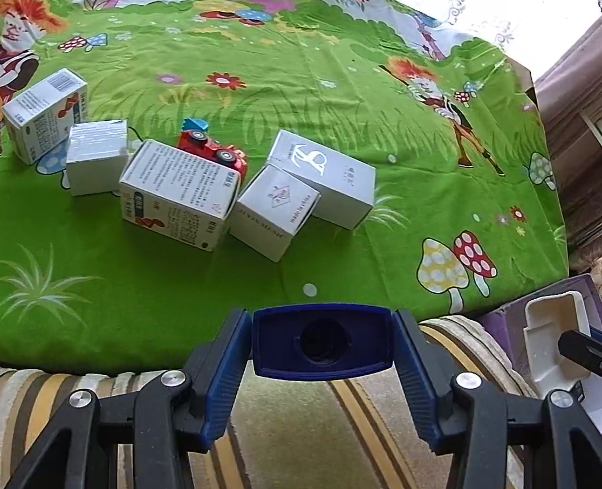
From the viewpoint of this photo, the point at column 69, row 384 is 130 millimetres away.
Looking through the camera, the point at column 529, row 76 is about 424 millimetres away.
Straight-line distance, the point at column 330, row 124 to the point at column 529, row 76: 419 millimetres.
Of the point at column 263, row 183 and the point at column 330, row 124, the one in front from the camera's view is the point at column 263, row 183.
